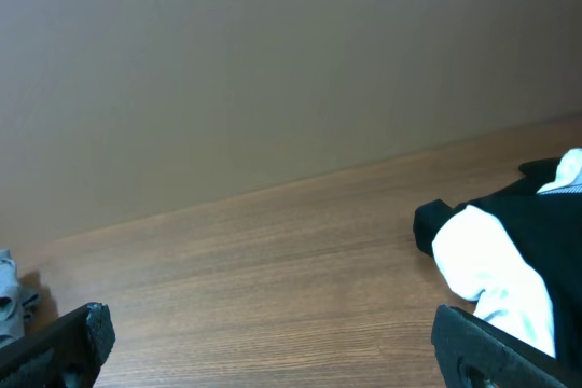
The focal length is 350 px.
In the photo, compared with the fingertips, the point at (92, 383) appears lower.
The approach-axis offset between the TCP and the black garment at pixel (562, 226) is 19.9 cm.
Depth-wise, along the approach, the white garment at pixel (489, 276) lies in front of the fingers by 15.2 cm.
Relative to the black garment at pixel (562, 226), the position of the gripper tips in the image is lower.
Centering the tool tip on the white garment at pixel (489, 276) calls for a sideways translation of 17.1 cm to the right.
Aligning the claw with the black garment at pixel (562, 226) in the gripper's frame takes 25.8 cm to the right and 8.5 cm down.
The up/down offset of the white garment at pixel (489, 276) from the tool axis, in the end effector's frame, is 10.3 cm down.
